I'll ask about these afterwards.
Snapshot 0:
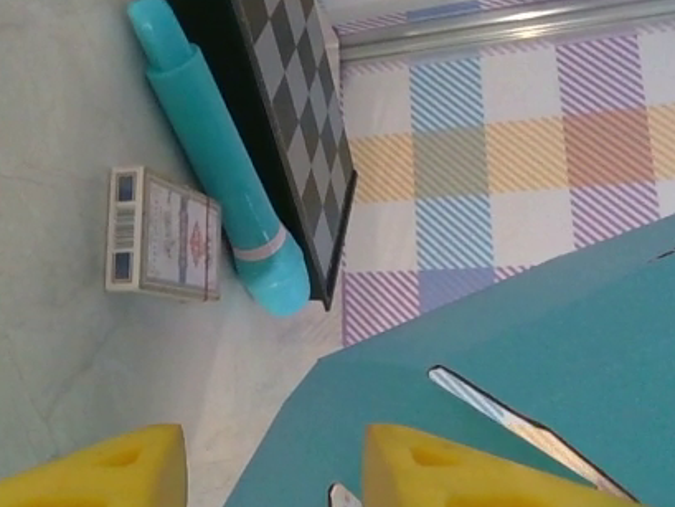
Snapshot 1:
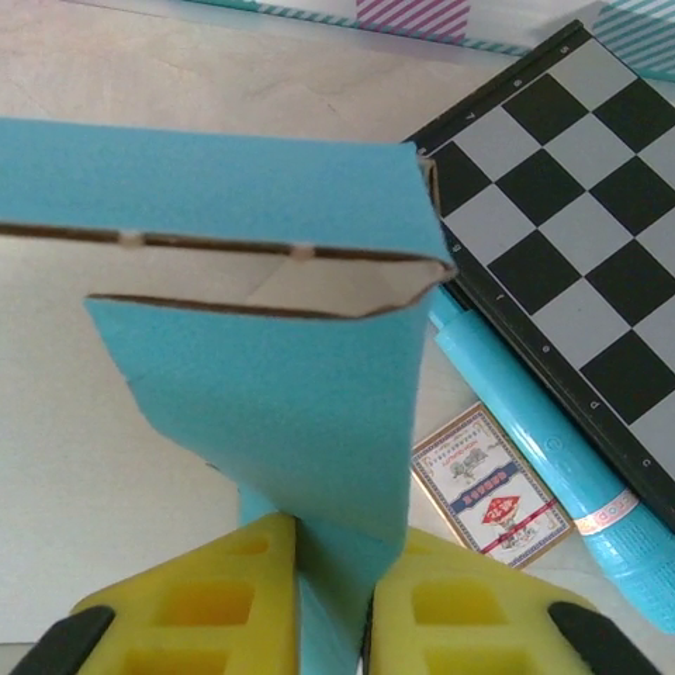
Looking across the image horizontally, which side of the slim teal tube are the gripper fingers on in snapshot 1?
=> Left.
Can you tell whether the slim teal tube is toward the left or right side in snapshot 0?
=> Left.
